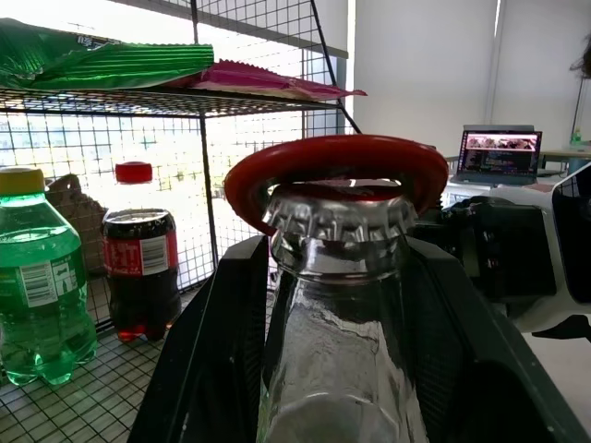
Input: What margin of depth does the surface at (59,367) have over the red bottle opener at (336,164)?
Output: 0.203 meters
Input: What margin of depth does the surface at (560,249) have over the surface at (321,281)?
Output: 0.055 meters
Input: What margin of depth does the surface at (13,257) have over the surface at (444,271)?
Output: 0.163 meters
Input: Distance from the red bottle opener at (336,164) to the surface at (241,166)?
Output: 0.018 meters
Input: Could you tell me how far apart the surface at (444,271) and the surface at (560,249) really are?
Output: 0.091 meters
